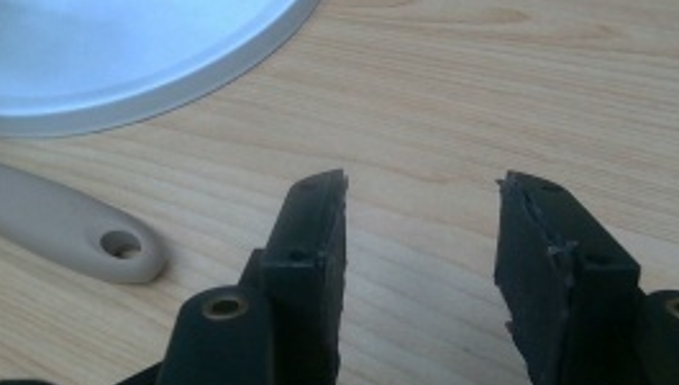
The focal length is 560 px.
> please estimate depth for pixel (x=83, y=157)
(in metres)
Roughly 0.215 m.
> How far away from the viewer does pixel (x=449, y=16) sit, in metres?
Roughly 0.237 m.
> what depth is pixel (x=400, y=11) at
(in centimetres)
24.4 cm, roughly.
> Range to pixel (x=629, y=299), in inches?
Maybe 2.8 in.
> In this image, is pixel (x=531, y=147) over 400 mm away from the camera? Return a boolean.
False
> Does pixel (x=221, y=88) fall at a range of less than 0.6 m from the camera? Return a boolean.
True
